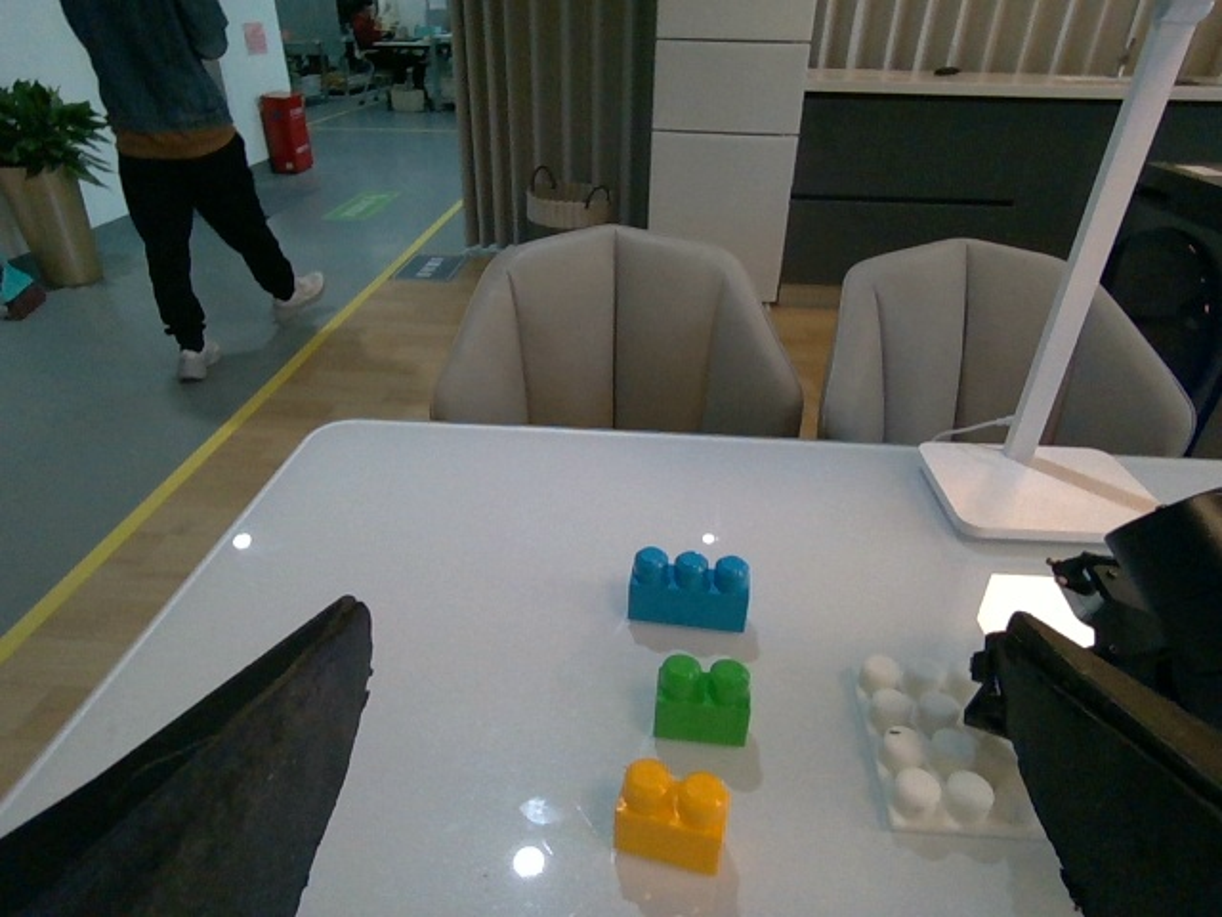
the blue brick at column 684, row 593 long side	9.2 cm.
